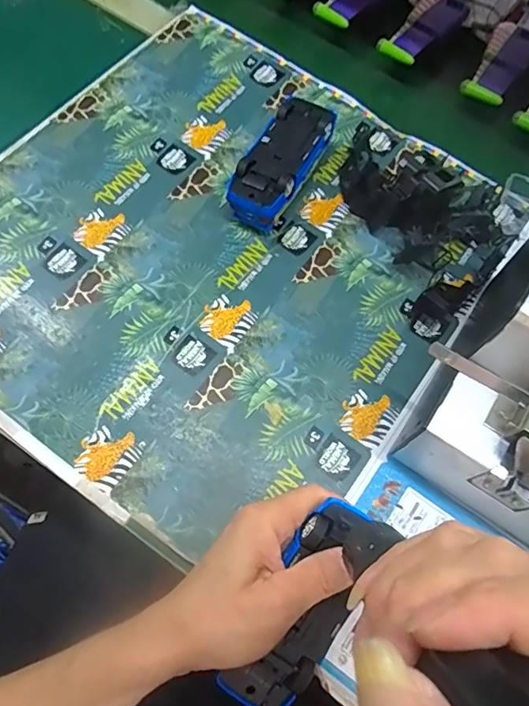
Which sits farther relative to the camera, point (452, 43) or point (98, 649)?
point (452, 43)

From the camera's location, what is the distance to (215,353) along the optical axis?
0.397 m

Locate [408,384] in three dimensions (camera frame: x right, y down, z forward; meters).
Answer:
(0.119, 0.027, 0.395)

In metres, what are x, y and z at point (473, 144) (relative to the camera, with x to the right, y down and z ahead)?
(0.227, -0.224, 0.537)

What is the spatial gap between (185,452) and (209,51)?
42.7 cm

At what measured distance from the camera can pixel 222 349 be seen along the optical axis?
15.72 inches

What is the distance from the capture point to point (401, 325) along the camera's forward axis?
0.416m

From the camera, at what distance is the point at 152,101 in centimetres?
50.2

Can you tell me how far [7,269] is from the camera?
1.377 feet

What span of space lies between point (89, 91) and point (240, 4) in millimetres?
232

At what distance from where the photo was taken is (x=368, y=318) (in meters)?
0.417

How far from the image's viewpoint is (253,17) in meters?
0.610

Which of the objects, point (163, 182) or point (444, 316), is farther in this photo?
point (163, 182)

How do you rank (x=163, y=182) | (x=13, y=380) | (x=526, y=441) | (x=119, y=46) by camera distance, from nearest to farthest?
(x=526, y=441) → (x=13, y=380) → (x=163, y=182) → (x=119, y=46)

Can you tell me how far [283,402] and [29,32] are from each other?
0.489 m

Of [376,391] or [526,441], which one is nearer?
[526,441]

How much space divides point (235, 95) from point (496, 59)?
10.95 inches

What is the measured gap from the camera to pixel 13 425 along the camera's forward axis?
364 millimetres

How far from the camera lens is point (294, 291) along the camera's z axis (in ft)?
1.393

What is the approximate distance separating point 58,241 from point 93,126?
0.441 ft

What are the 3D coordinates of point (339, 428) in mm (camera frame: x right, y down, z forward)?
(59, 60, 376)

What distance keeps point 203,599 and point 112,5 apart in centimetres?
62.1

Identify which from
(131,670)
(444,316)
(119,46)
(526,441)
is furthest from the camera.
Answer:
(119,46)
